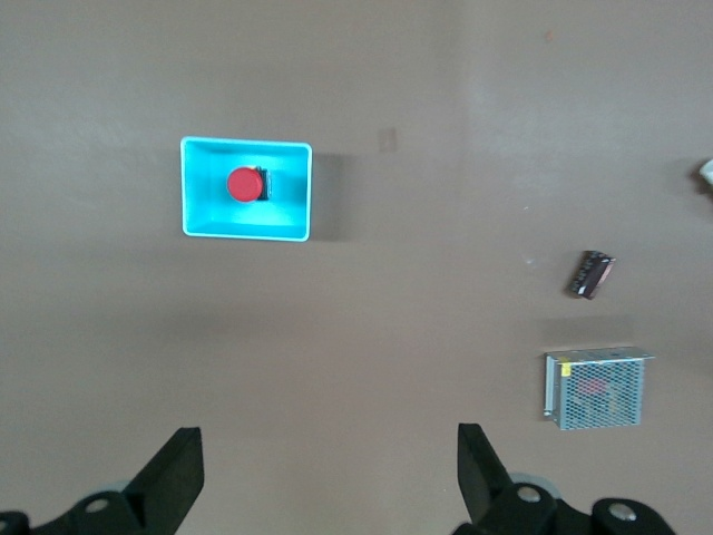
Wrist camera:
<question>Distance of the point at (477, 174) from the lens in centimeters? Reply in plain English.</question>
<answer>The camera is 55.2 cm from the point at (477, 174).</answer>
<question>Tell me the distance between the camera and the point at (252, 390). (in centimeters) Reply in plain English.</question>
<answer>That's 60.7 cm.</answer>
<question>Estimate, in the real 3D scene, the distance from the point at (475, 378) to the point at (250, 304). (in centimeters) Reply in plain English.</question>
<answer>Looks like 32.9 cm.</answer>
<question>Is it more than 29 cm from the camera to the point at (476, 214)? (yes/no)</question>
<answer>Yes.</answer>
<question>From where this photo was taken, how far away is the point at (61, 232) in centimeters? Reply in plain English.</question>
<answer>Roughly 56.0 cm from the viewpoint.</answer>
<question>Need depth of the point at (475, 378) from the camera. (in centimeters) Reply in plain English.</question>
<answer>Roughly 60.8 cm from the viewpoint.</answer>
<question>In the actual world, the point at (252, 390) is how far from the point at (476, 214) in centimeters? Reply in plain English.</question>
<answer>I get 39.0 cm.</answer>
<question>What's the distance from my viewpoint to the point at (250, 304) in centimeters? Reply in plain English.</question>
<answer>58.3 cm.</answer>
